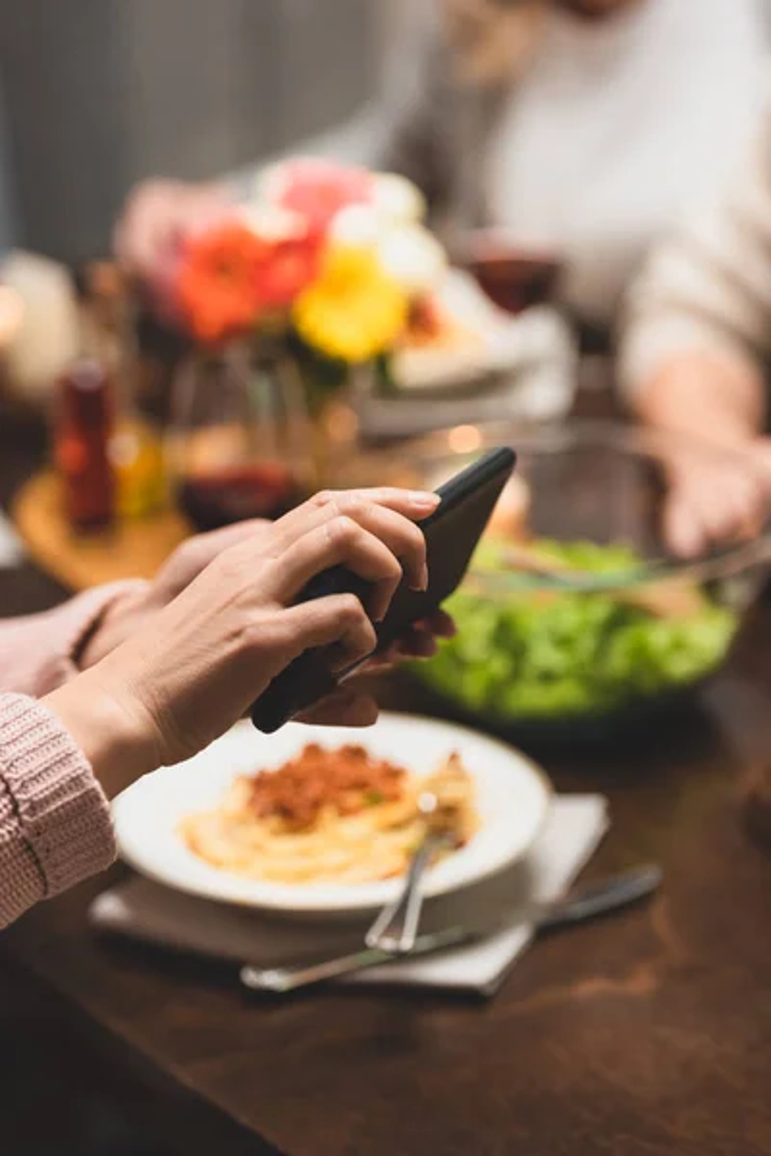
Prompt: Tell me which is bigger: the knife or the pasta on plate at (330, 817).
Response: the knife

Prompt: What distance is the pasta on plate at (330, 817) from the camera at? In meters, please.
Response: 1.25 m

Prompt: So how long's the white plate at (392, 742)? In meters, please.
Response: 0.25 m

